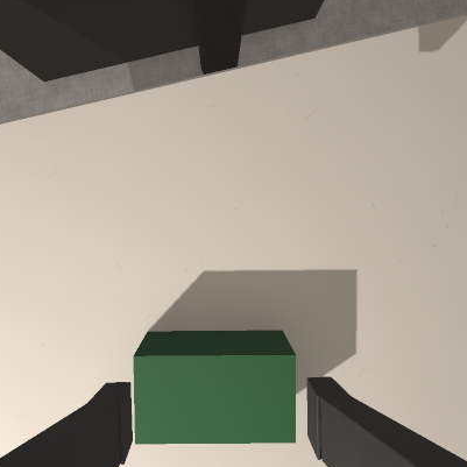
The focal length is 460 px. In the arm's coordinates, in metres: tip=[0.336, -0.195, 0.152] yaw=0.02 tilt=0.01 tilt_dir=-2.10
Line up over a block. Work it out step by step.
Block: pixel (214, 388)
Where the gripper would land: (218, 304)
Error right in the image ~ -0.004 m
Error up in the image ~ -0.040 m
Image right, in the arm's axes = (cos(yaw), sin(yaw)) = (cos(0.02), sin(0.02)) = (1.000, 0.020)
Image up, in the arm's axes = (-sin(yaw), cos(yaw)) = (-0.020, 1.000)
Move = error right * image right + error up * image up = -0.004 * (1.000, 0.020) + (-0.040) * (-0.020, 1.000) = (-0.003, -0.040) m
New position = tip + move = (0.336, -0.195) + (-0.003, -0.040) = (0.333, -0.235) m
Length of the move = sqrt((-0.003)**2 + (-0.040)**2) = 0.040 m
Already lined up (within 0.02 m)? 0.040 >= 0.02, so no
